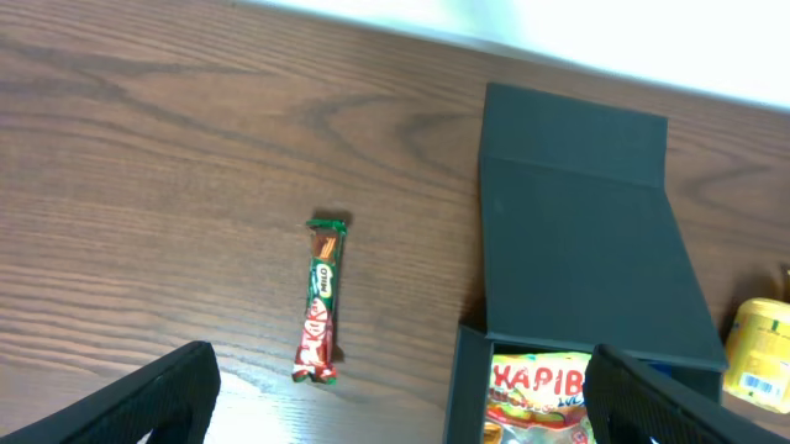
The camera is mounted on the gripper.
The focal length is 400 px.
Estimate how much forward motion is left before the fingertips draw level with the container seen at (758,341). About 209 mm
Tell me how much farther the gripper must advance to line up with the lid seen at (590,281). About 210 mm
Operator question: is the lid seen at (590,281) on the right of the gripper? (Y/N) Y
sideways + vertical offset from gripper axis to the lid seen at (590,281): Right: 163 mm / down: 121 mm
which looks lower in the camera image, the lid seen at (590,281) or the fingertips The fingertips
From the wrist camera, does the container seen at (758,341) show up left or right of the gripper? Right
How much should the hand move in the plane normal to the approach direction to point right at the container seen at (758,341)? Right: 332 mm / down: 186 mm
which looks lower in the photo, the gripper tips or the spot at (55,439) The spot at (55,439)
